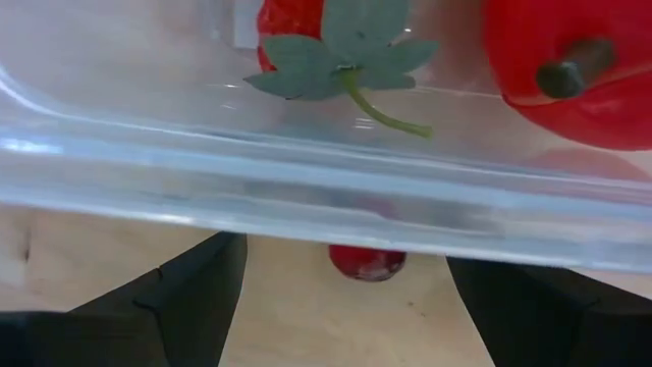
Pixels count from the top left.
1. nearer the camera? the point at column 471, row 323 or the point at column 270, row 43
the point at column 270, row 43
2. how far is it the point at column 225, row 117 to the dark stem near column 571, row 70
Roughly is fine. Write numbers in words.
nine centimetres
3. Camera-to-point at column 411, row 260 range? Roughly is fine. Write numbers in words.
eleven centimetres
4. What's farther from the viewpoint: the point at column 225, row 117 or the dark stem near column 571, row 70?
the point at column 225, row 117
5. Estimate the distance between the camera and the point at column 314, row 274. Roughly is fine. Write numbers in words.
eleven centimetres
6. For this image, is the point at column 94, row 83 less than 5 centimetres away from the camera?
no
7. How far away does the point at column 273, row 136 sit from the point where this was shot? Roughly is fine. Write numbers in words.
eleven centimetres
